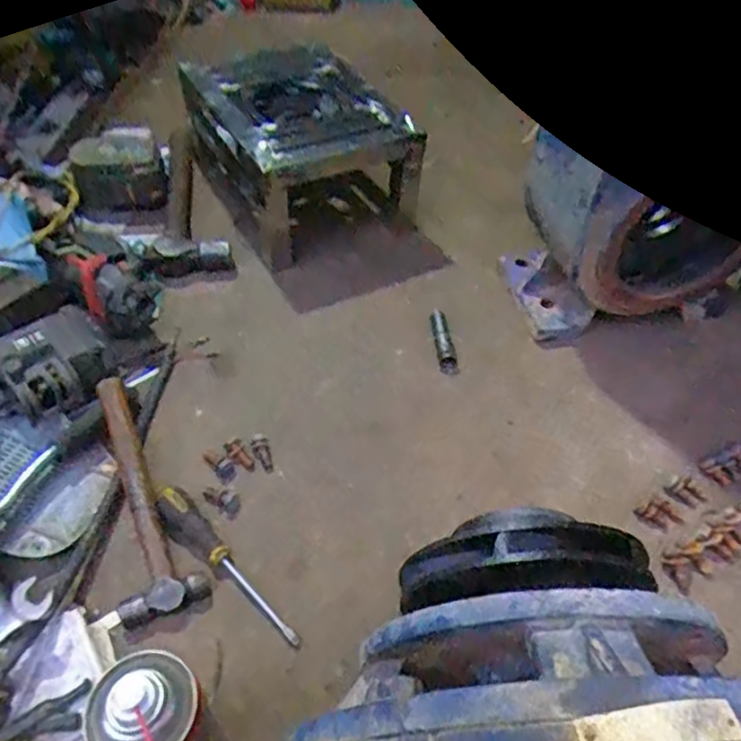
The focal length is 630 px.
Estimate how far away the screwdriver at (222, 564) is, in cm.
56.3
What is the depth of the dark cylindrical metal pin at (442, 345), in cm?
77.6
